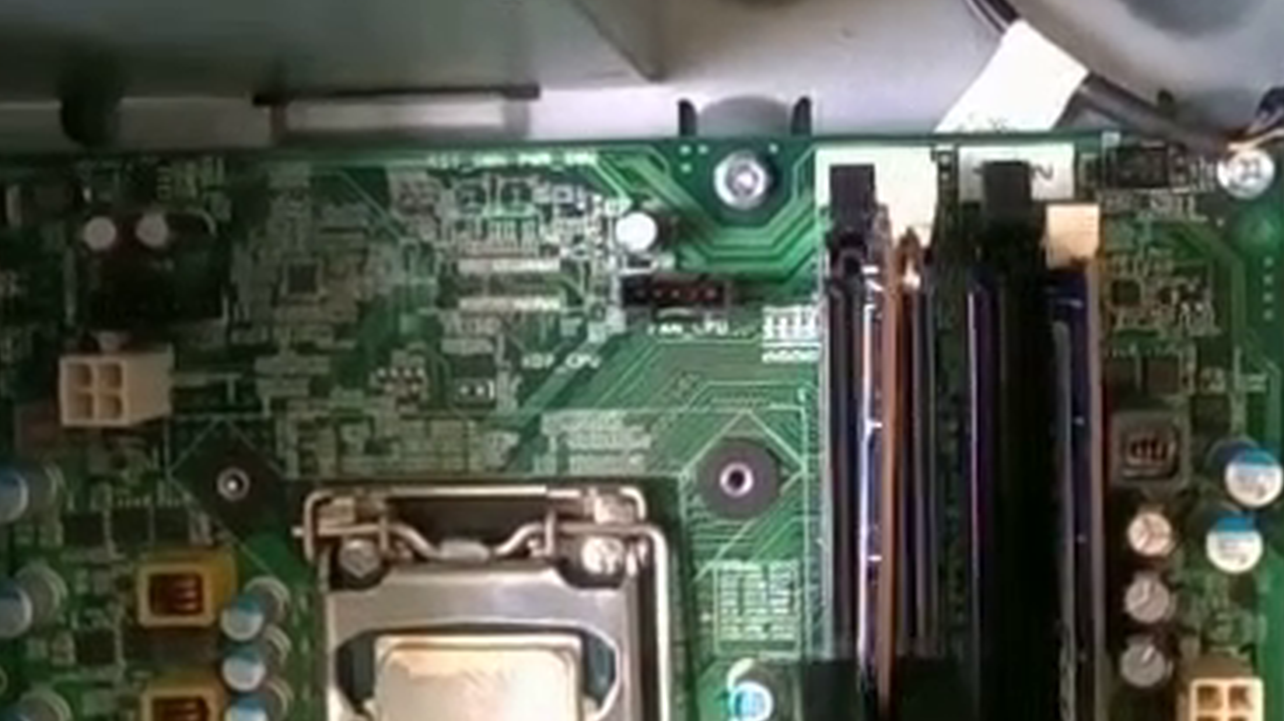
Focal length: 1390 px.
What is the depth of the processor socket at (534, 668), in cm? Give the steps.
Real span ≈ 5.0 cm
Endpoints: (326, 688), (664, 657)
Apparent span = √((664 - 326)² + (688 - 657)²) = 339 px
Depth = focal length × real span / apparent span = 1390 × 5.0 / 339 = 20.5 cm
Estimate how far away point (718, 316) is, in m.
0.201
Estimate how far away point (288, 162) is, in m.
0.204
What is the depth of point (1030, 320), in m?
0.180
